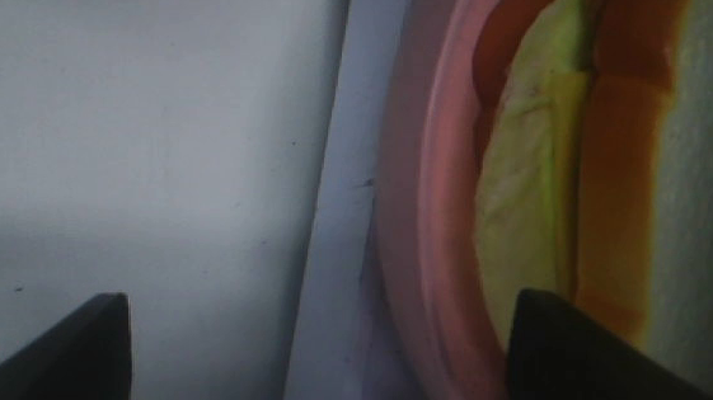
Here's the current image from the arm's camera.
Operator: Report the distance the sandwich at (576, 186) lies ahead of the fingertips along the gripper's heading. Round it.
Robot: 6cm.
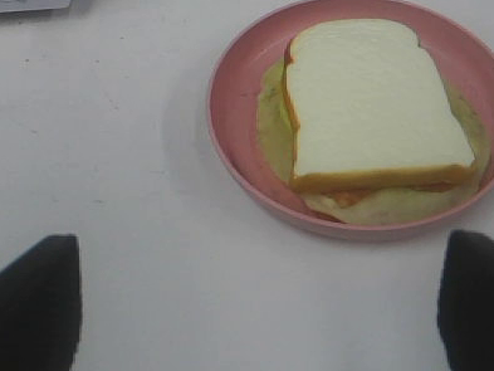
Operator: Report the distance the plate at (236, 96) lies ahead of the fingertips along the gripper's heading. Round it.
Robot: 33cm.
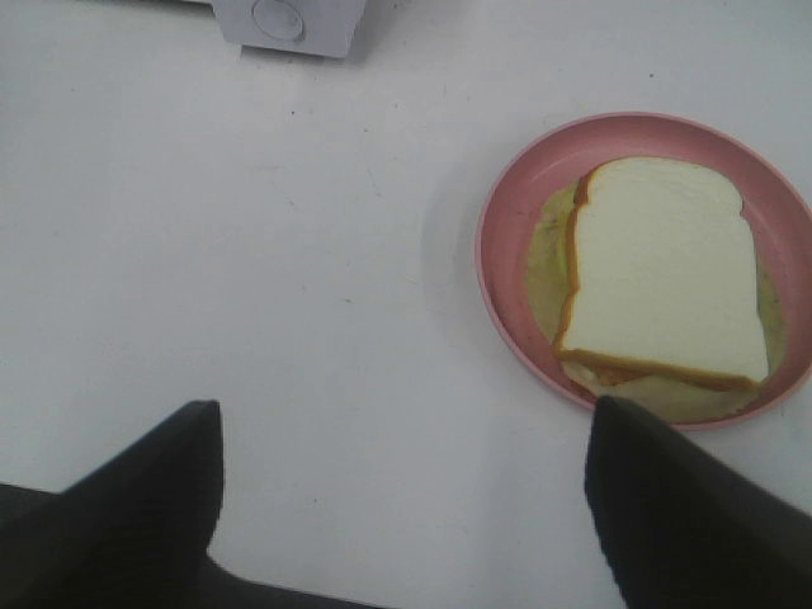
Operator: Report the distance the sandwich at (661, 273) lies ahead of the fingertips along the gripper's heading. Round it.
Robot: 23cm.
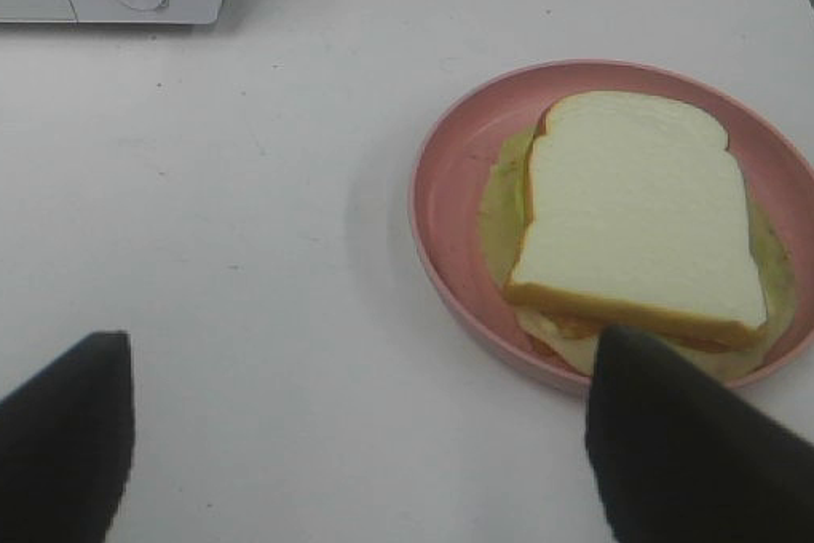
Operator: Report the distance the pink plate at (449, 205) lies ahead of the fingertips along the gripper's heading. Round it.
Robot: 29cm.
